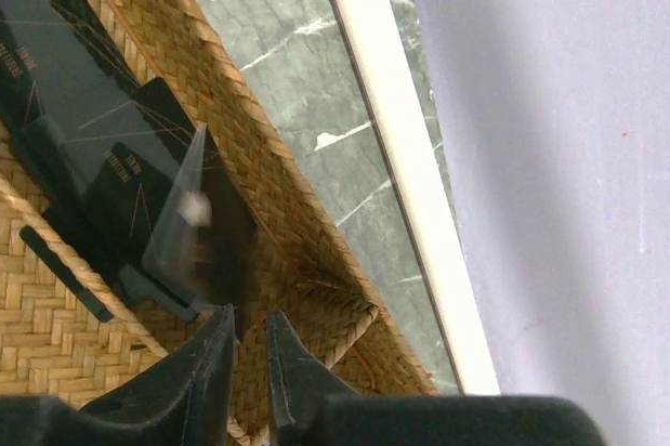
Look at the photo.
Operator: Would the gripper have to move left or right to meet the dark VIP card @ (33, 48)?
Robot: Pretty sure it's left.
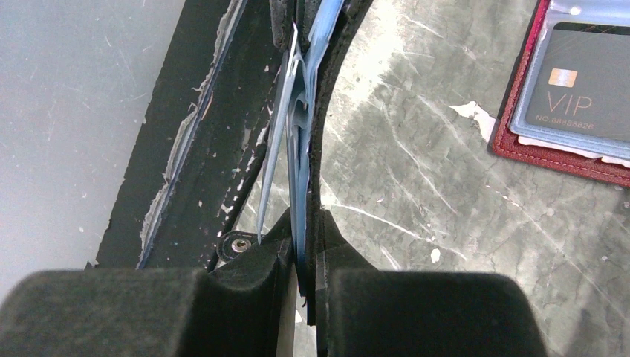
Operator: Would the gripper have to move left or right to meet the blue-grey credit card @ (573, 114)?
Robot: Pretty sure it's right.
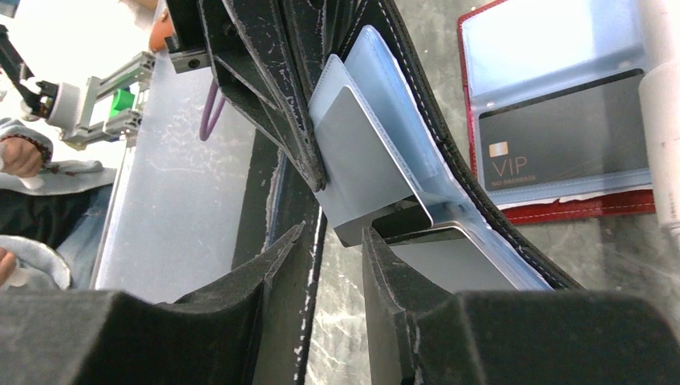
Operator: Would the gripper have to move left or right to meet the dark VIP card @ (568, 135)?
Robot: Pretty sure it's right.
